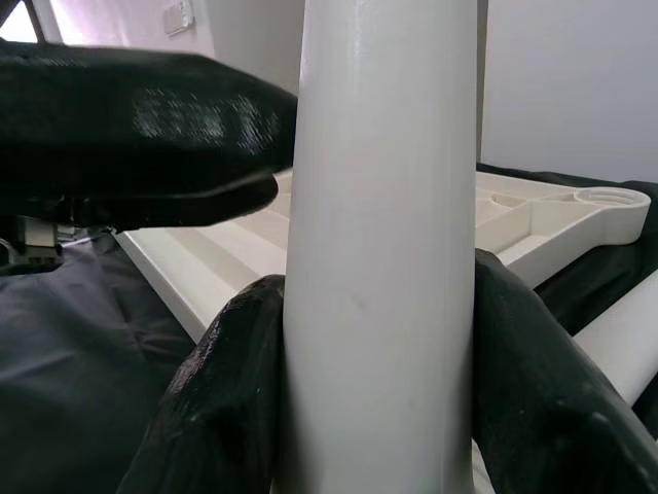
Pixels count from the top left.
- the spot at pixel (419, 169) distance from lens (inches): 3
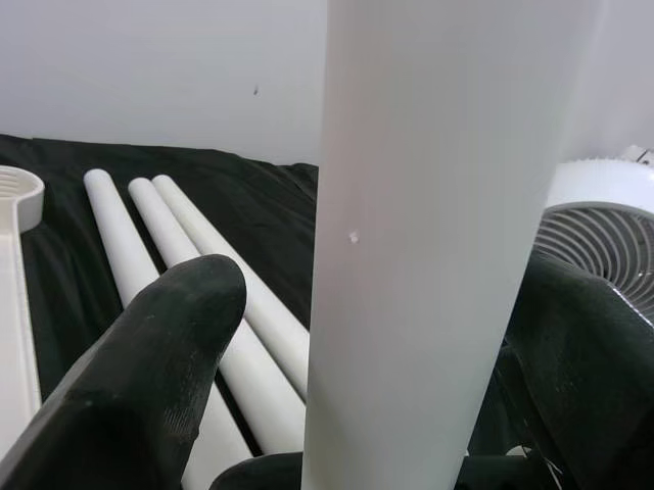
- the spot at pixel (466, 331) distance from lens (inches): 3
